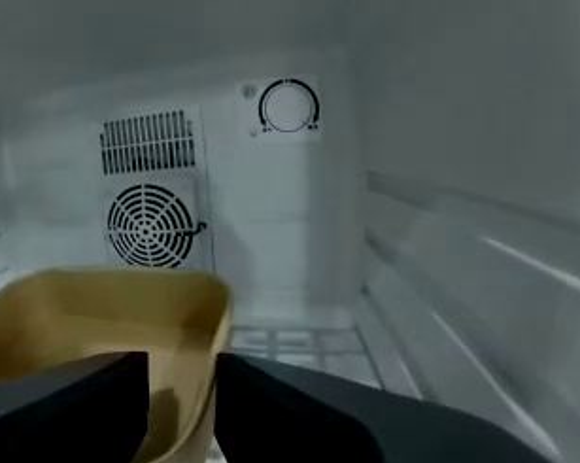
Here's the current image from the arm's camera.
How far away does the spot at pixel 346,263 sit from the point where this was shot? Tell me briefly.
244 millimeters or so.

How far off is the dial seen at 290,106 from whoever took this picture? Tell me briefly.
It's 216 millimeters away.

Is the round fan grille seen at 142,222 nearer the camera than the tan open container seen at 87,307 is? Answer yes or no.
no

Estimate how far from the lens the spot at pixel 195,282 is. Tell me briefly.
It's 147 millimeters away.

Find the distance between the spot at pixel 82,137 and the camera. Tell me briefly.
That's 202 millimeters.

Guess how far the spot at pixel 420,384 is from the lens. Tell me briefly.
The depth is 141 millimeters.

